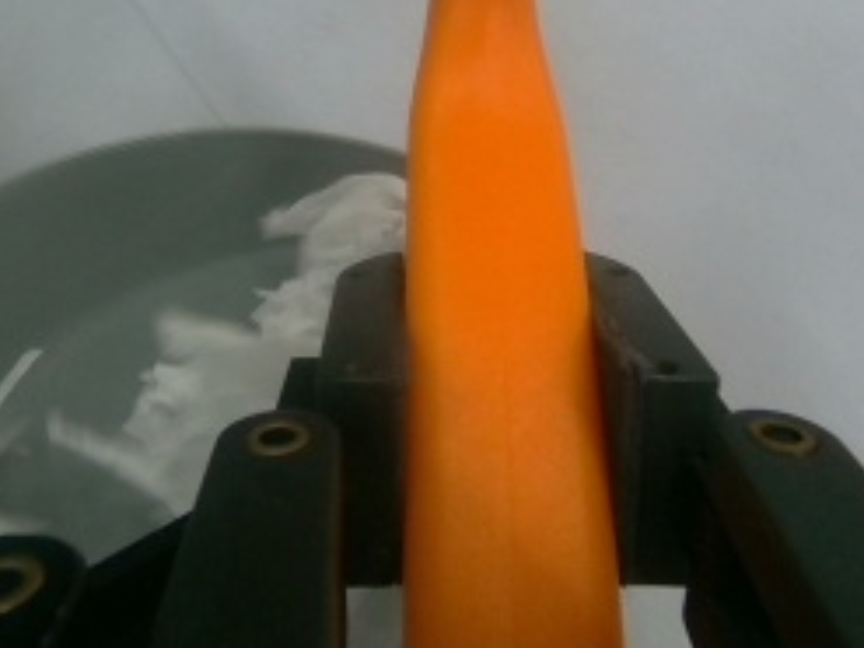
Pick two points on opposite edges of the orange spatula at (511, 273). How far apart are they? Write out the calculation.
Actual size ≈ 2.1 cm
Edges: (411, 276), (583, 271)
Size in the image = √((583 - 411)² + (276 - 271)²) = 172 px
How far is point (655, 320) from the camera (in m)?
0.087
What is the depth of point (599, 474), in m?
0.081
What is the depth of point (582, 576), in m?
0.075
